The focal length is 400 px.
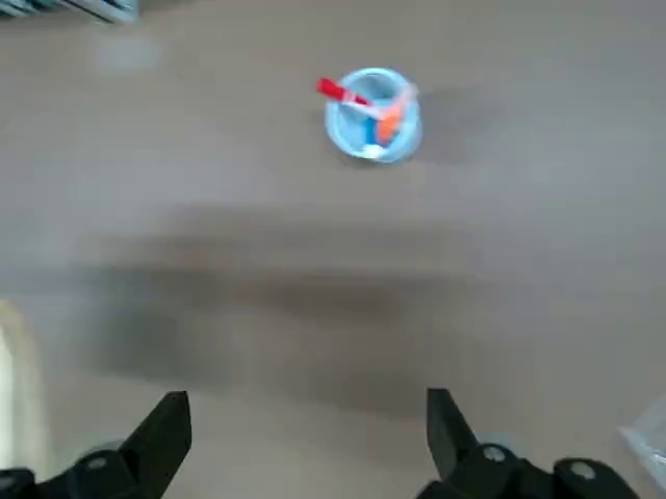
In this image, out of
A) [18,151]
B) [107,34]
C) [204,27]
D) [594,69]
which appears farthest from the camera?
[18,151]

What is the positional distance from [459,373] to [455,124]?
1.011ft

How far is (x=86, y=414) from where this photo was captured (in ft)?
2.432

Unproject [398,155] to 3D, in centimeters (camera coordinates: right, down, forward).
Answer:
(7.5, -11.3, 47.4)

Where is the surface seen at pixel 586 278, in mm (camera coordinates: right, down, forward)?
(283, 30, 449)

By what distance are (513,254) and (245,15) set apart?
0.471 meters

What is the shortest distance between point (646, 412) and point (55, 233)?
35.85 inches

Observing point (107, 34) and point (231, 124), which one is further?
point (107, 34)

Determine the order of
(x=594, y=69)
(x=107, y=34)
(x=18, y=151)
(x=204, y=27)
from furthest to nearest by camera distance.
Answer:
(x=18, y=151) > (x=107, y=34) > (x=204, y=27) > (x=594, y=69)

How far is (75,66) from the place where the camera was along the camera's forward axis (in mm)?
653

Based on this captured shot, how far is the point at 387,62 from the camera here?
492mm

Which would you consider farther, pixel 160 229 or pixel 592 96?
pixel 160 229

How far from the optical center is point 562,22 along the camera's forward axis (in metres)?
0.428

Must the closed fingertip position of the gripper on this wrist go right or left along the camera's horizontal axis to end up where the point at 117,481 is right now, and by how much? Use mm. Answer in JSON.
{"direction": "left", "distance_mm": 44}

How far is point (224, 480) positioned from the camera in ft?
2.144

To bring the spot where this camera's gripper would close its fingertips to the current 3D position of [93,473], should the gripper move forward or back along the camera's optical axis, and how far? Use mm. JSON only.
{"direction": "back", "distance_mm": 62}

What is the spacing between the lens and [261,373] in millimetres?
605

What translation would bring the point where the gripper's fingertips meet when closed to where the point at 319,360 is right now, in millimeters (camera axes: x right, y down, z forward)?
(-12, 100, 414)

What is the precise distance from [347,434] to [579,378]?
307 millimetres

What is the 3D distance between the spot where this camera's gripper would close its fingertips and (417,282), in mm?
375

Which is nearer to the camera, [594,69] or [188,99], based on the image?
[594,69]

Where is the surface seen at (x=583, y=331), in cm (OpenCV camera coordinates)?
(28.4, 9.1, 45.7)

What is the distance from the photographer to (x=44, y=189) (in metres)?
0.710

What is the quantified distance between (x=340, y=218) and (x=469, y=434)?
0.441 m

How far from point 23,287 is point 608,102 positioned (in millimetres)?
969

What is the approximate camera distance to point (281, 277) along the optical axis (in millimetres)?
575

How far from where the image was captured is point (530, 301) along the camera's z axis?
47.2 centimetres
